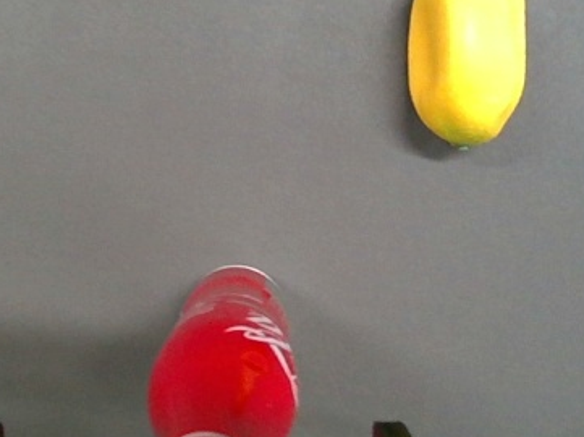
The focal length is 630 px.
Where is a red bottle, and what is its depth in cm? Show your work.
Pixel: (222, 386)
Edges: (151, 418), (290, 426)
Apparent span = sqrt((290 - 151)^2 + (426 - 418)^2) = 139 px
Physical span: about 4.2 cm
Depth = focal length * physical span / apparent span = 630 * 4.2 / 139 = 19.0 cm
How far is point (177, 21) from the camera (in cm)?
30.9
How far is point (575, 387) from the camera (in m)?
0.321
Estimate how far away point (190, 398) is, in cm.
17.7
